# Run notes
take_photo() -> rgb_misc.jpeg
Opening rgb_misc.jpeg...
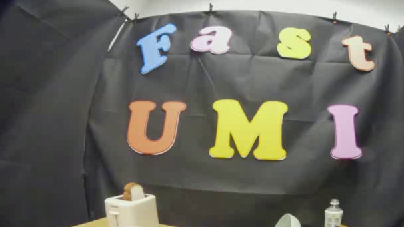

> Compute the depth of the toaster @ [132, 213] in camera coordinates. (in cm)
60.6 cm
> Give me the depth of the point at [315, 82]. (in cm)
96.6 cm
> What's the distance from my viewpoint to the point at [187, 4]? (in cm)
146.6 cm
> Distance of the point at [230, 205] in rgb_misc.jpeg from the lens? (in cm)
86.0 cm
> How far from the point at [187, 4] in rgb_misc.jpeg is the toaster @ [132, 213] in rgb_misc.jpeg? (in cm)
156.0 cm
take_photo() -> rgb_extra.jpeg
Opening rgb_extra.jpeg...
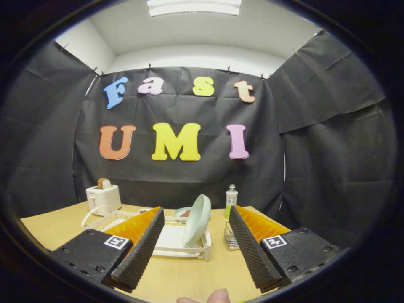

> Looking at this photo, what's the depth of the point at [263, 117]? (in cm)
106.4 cm
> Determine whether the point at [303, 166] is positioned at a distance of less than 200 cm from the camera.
Yes
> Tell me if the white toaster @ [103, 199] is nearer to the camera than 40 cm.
No
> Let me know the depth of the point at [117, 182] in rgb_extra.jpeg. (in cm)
83.5 cm
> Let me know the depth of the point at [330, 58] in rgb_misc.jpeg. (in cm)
98.8 cm
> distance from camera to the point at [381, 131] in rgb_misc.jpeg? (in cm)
77.9 cm
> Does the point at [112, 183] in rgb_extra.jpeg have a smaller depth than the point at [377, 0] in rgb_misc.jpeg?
Yes
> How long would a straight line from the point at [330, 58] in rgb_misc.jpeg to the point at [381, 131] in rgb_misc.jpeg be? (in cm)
53.1 cm
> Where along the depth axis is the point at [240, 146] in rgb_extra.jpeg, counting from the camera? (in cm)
100.6 cm
